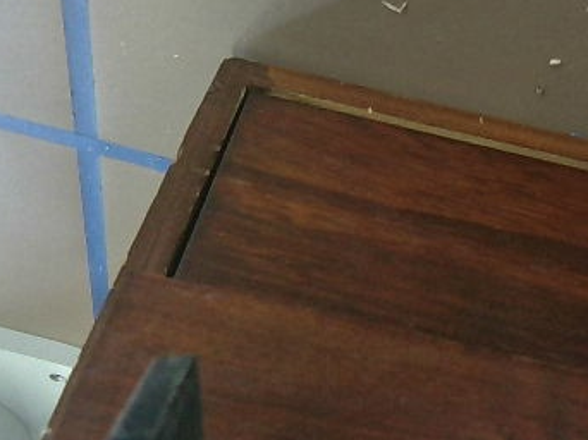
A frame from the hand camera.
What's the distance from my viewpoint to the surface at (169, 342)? 8.5 inches
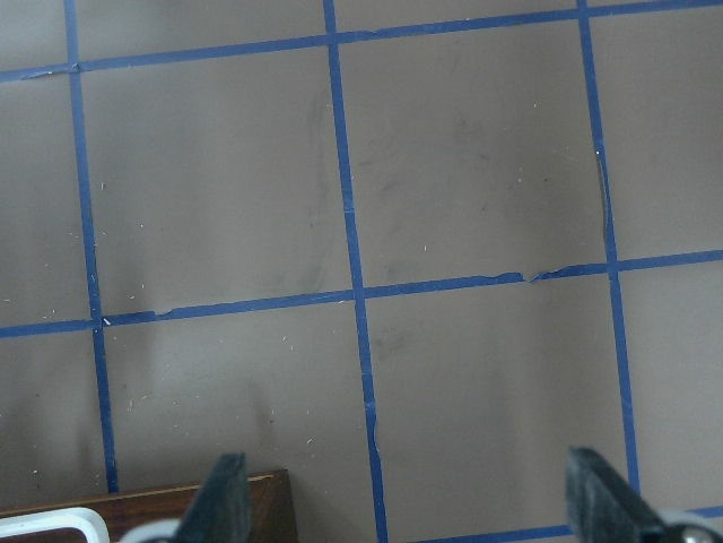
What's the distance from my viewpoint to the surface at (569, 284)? 19.2 inches
